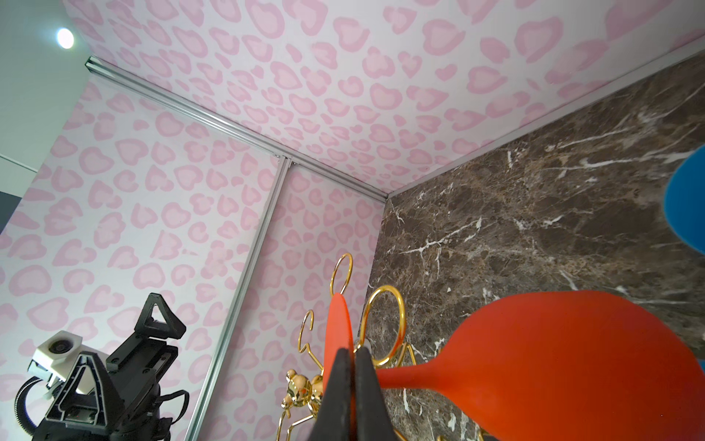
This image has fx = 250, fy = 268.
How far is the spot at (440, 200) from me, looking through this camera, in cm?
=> 64 centimetres
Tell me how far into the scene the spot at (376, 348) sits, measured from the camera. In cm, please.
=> 69 centimetres
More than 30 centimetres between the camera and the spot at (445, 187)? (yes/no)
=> yes
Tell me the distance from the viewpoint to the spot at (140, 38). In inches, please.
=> 23 inches
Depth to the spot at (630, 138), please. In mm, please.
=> 322 millimetres
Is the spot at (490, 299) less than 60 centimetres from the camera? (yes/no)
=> yes
